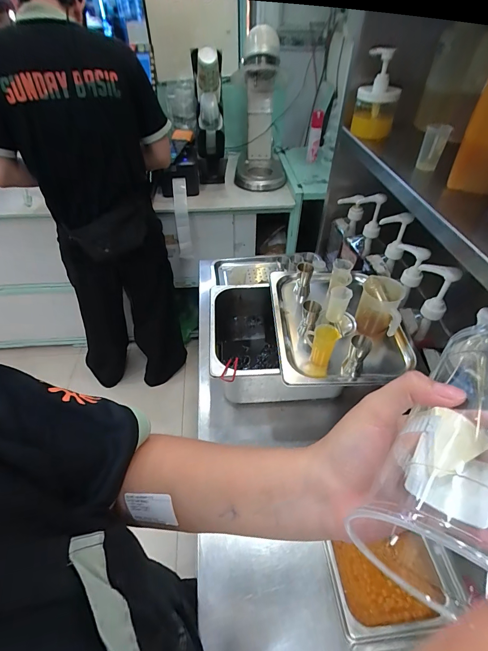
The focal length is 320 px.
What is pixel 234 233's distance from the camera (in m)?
1.41

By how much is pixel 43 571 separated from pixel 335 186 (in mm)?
986

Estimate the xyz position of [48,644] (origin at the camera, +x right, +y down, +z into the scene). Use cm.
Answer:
(-9.7, 15.9, 16.1)

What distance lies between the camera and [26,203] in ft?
4.22

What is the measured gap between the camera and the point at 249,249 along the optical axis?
4.898 ft

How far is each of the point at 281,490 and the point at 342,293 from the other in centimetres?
50.6

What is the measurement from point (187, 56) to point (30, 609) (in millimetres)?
1610

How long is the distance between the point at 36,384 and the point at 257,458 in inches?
7.45

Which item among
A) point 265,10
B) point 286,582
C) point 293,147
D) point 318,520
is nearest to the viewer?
point 318,520

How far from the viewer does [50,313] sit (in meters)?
1.73

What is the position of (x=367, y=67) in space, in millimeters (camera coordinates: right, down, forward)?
(259, -539, 676)

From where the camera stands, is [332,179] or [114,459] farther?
[332,179]

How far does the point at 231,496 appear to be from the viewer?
0.24 meters

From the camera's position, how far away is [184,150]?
53.49 inches

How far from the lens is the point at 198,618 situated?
1.550 ft

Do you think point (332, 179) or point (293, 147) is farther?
point (293, 147)

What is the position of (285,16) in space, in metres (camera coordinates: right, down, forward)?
(0.191, -1.407, 1.474)

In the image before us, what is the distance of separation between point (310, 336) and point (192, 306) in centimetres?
133.2

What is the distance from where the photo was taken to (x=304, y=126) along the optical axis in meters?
1.54

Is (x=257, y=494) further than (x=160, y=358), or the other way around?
(x=160, y=358)

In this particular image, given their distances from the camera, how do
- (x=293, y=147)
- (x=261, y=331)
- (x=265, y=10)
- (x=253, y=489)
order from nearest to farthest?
(x=253, y=489), (x=261, y=331), (x=265, y=10), (x=293, y=147)

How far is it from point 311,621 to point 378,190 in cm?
88.0

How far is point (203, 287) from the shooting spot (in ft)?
3.38
